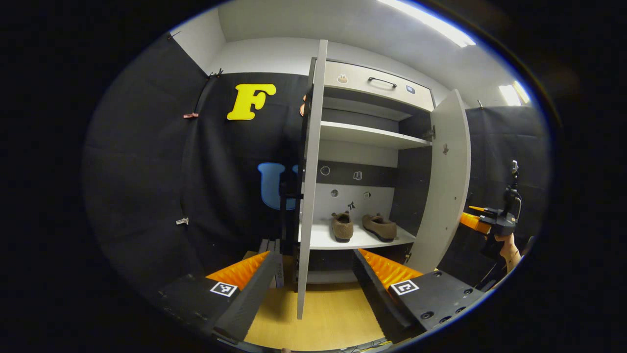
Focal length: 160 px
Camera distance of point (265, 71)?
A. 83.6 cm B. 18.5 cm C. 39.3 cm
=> A
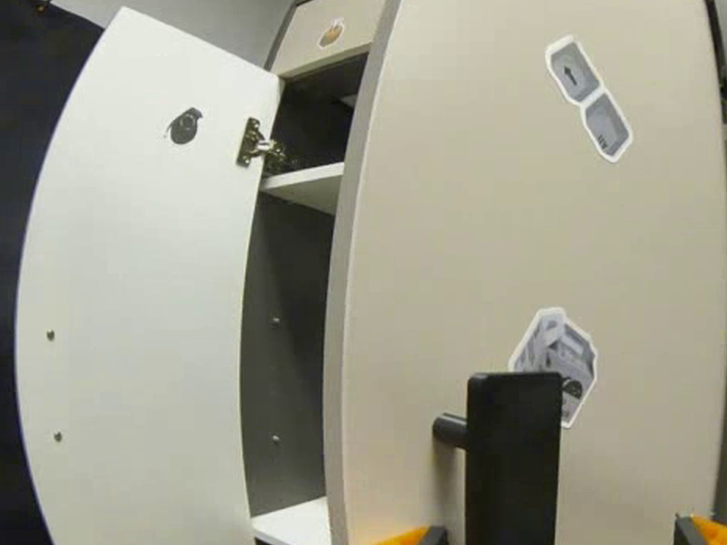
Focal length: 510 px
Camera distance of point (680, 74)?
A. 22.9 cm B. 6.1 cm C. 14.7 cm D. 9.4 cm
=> A
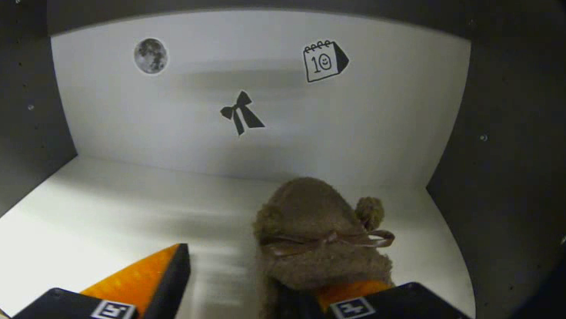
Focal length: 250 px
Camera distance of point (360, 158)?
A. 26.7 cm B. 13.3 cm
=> A
